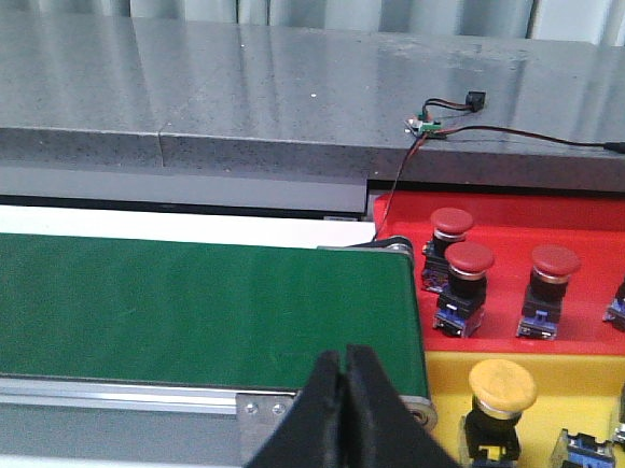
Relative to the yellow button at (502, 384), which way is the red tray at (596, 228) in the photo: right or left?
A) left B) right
B) right

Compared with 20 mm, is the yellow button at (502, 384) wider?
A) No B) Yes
B) Yes

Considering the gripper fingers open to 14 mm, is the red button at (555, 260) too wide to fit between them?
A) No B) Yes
B) Yes

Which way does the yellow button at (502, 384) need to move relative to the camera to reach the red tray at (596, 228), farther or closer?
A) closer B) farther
B) farther

